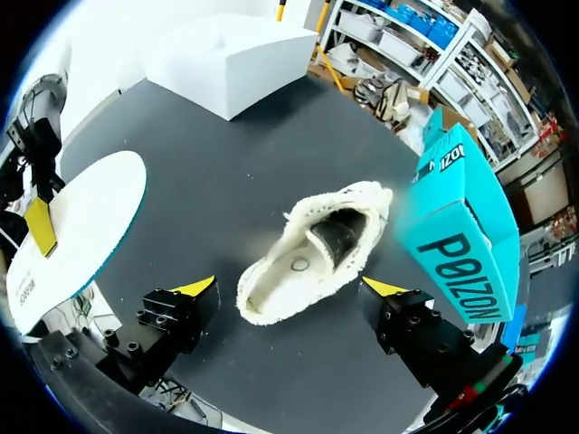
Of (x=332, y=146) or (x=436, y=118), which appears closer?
(x=332, y=146)

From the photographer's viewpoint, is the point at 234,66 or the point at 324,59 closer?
the point at 234,66

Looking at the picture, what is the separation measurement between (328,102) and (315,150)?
17.3 centimetres

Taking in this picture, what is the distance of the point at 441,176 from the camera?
24.2cm

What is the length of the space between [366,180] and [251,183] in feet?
0.69

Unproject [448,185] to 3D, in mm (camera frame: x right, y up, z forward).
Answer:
(236, 43, 211)

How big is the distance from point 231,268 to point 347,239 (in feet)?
0.50

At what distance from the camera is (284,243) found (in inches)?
7.61

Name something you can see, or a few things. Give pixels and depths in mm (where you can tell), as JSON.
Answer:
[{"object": "shoe", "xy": [312, 257], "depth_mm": 244}, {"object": "teal box", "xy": [462, 217]}]

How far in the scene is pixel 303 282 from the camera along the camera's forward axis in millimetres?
227

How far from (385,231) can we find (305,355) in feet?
0.79

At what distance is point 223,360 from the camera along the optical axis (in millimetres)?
191

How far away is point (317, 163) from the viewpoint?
325 millimetres

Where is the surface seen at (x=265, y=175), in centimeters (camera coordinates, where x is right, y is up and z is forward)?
(-3.9, 6.2, 29.6)

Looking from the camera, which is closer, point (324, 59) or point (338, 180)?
point (338, 180)

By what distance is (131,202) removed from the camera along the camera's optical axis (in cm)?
23.4

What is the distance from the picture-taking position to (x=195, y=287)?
0.09m

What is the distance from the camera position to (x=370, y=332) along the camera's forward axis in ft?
0.80
